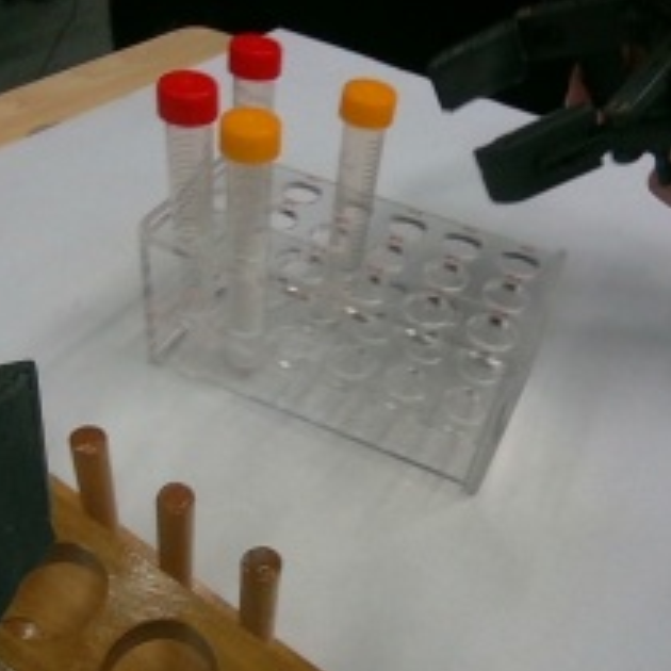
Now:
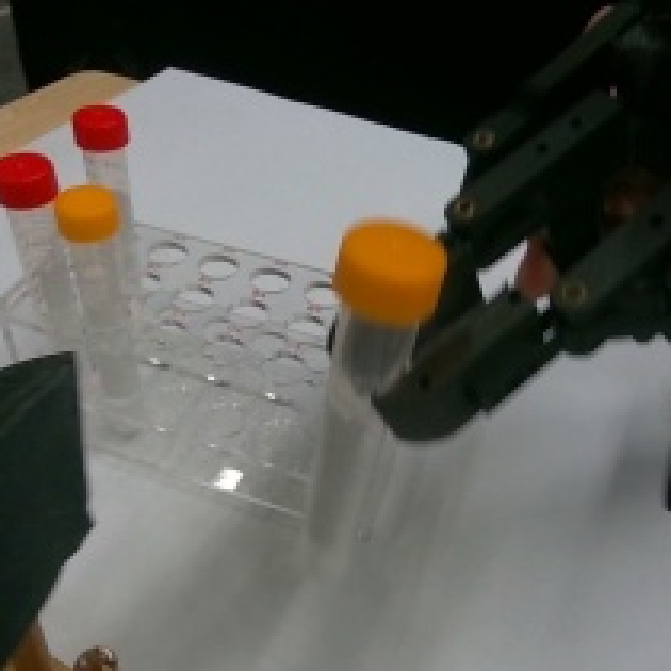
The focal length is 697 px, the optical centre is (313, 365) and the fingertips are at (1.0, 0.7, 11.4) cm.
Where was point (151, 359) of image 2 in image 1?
[290, 290]
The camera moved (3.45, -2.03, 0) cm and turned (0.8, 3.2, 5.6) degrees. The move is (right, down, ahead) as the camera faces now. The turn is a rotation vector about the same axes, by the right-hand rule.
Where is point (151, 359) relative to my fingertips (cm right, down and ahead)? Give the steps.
Match in image 1: (290, 290)
Lens distortion: small
Corrected for the turn = (290, 290) rotated by (-0.8, -3.2, -5.6) degrees = (244, 304)
Disparity in x = 244 - 151 = 93 px
Pixels from centre = 244 - 313 = -69 px
Depth = (focal length * move right - pixels from centre * move ahead) / disparity = (697 * 3.45 - (-69) * 0) / 93 = (2404.65 - 0) / 93 = 2404.65 / 93 = 25.9 cm
Right of the camera = (x - centre x) * depth / focal length = (151 - 313) * 25.9 / 697 = -6.0 cm
Down from the camera = (y - centre y) * depth / focal length = (359 - 365) * 25.9 / 697 = -0.2 cm
Offset = (right, down, depth) - fingertips = (-6.0, -0.2, 25.9) - (1.0, 0.7, 11.4) = (-7.0, -0.9, 14.5) cm
If I closed now, would that point be between the fingertips? no
